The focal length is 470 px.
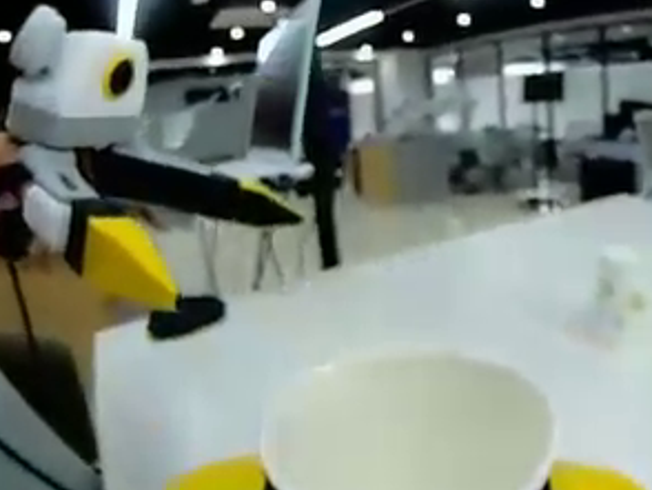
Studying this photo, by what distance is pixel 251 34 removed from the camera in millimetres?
6093

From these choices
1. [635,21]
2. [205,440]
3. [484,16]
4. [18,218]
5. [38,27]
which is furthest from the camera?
[484,16]

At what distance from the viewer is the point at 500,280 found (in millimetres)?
561

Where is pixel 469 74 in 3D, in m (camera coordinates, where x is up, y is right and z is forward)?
(2.179, 1.747, 5.468)

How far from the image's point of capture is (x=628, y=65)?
4528 millimetres

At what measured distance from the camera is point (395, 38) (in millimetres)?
5600

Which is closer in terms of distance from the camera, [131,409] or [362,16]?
[131,409]

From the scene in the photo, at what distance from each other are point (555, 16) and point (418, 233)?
353.3cm

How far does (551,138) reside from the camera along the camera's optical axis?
5037 mm

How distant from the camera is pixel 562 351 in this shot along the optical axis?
0.366 m

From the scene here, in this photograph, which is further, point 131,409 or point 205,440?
point 131,409

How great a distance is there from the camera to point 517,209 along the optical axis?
4.526 m

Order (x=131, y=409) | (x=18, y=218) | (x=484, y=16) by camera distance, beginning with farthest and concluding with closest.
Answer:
(x=484, y=16), (x=131, y=409), (x=18, y=218)

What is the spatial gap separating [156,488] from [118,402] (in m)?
0.133

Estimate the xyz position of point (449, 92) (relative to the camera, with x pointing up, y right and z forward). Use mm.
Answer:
(1949, 1508, 5578)

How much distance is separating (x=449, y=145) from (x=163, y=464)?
18.556 feet

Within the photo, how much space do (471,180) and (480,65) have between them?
1.504 meters

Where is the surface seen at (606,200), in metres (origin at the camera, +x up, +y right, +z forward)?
(0.114, 0.682, 1.003)

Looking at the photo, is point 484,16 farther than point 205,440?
Yes

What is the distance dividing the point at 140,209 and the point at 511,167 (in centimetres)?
575.8

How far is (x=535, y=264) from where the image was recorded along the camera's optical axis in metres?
0.603

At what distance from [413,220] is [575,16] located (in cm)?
341.6

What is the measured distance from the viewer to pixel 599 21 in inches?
180.84
